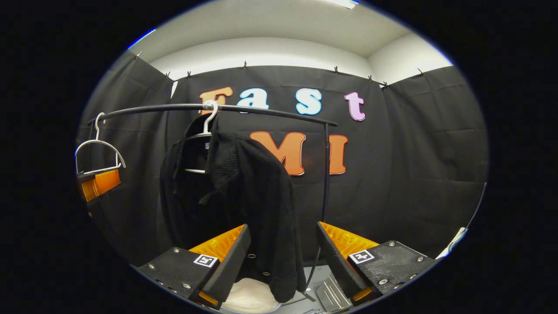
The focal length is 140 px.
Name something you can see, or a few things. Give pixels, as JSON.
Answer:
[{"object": "laundry hamper", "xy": [248, 296]}]

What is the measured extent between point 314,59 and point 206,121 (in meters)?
1.364

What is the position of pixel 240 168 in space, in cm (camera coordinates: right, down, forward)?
(-7.9, 1.7, 26.8)

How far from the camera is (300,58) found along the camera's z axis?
1.006m

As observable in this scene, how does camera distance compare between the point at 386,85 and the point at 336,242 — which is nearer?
the point at 336,242

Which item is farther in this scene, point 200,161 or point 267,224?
point 200,161

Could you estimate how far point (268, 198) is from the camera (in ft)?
0.906

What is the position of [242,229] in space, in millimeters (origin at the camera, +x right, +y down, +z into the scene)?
(-41, 84, 130)

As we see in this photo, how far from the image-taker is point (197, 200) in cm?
31.2

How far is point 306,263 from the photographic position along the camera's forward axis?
0.966 meters

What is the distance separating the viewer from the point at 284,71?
37.34 inches

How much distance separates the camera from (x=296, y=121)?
3.028ft

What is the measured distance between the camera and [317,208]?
95.7 centimetres

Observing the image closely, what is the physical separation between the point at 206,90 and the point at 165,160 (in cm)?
96.6

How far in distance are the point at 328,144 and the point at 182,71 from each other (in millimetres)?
1633

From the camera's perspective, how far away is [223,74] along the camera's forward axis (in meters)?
0.947

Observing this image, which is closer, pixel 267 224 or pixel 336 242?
pixel 336 242

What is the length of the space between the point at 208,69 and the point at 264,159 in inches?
54.47
